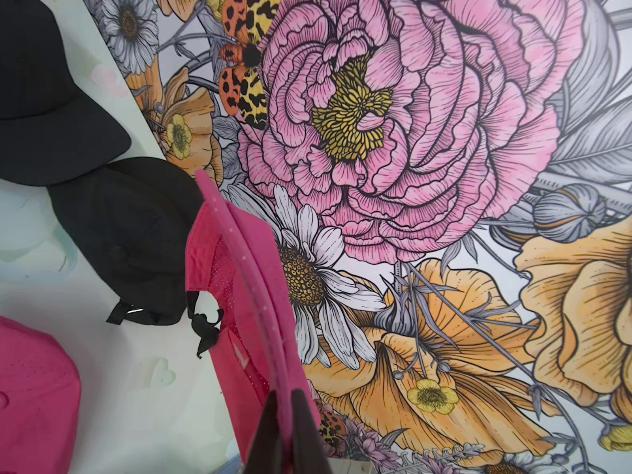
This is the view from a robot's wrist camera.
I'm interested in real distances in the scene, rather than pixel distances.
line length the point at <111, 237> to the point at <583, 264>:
18.7 inches.
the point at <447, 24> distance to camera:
10.0 inches.
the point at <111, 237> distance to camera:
10.2 inches.
